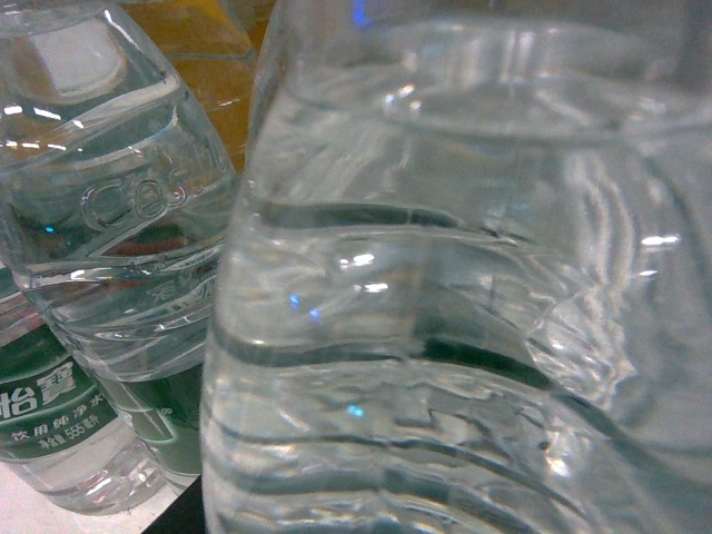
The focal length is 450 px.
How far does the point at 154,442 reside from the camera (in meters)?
0.145

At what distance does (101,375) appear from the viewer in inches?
4.96

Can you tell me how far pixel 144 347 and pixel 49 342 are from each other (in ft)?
0.162

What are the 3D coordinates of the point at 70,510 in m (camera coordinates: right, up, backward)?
(-0.138, -0.109, -0.207)

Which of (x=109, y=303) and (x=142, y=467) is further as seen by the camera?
(x=142, y=467)

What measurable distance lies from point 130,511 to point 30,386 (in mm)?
98

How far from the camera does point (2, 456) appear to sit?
6.46 inches

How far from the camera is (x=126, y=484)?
0.654ft

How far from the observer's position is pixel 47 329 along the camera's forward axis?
0.142 metres

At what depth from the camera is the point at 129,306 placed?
114 mm

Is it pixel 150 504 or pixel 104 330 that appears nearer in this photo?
pixel 104 330

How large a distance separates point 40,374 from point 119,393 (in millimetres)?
40

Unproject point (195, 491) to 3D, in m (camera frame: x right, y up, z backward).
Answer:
(-0.031, -0.039, -0.080)

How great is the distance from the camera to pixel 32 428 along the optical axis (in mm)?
155

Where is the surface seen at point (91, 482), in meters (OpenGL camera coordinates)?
(-0.118, -0.088, -0.189)

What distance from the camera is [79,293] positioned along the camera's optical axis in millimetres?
112

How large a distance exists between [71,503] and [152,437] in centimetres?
10.0

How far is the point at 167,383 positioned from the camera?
0.127 m

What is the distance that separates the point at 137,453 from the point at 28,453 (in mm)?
41
